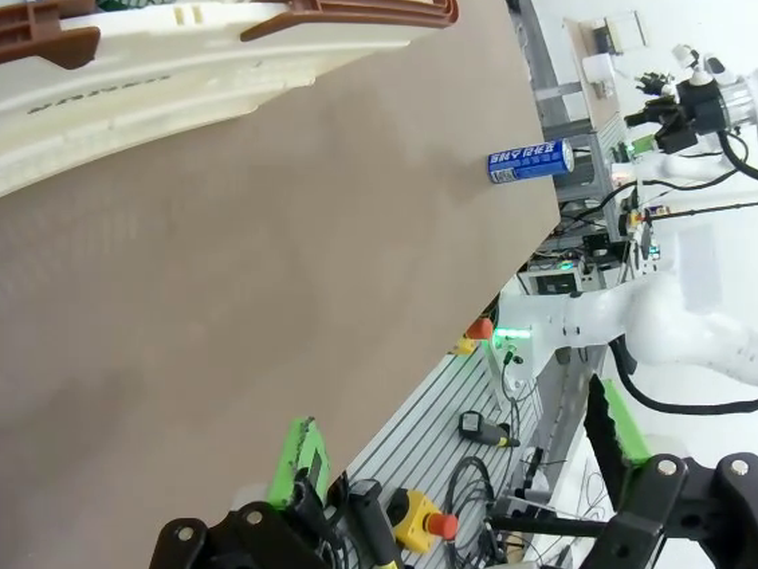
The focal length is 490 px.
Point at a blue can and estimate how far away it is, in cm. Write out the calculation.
Pixel: (546, 160)
Opposite edges: (489, 167), (573, 155)
Size in the image = √((573 - 489)² + (167 - 155)²) = 85 px
True size ≈ 13.3 cm
Depth = focal length × true size / size in the image = 490 × 13.3 / 85 = 76.7 cm
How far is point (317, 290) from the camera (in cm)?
43.8
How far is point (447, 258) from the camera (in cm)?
63.9
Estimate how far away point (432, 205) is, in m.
0.617
